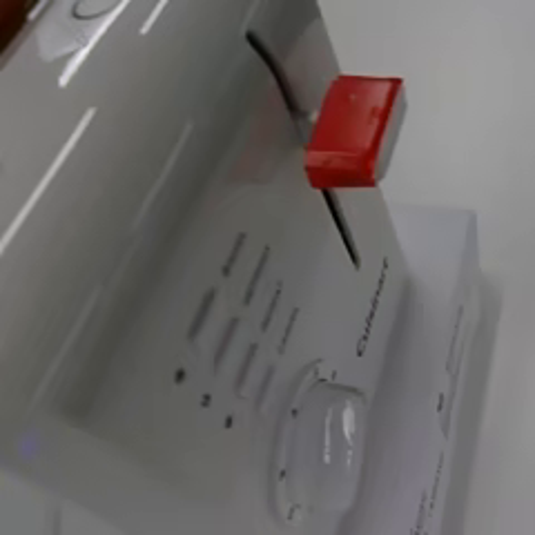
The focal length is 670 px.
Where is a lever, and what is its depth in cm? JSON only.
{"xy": [353, 130], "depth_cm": 17.6}
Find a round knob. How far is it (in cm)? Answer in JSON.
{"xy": [324, 440], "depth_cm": 21.6}
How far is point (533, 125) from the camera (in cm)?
42.9
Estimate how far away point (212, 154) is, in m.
0.154
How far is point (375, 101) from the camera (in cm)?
18.1
